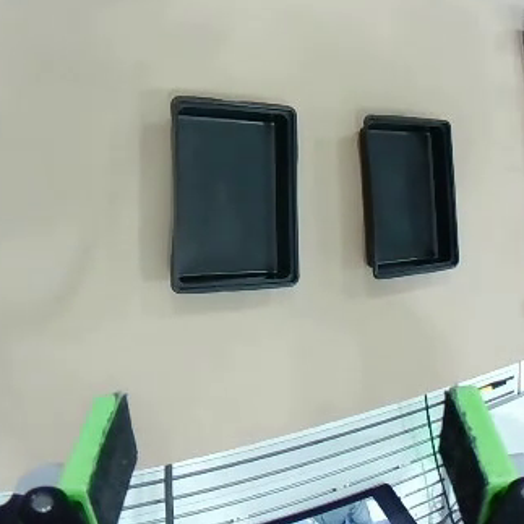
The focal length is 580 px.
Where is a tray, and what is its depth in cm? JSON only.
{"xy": [234, 150], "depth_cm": 60.9}
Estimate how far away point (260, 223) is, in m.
0.622
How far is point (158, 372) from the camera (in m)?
0.567
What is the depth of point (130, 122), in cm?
55.5
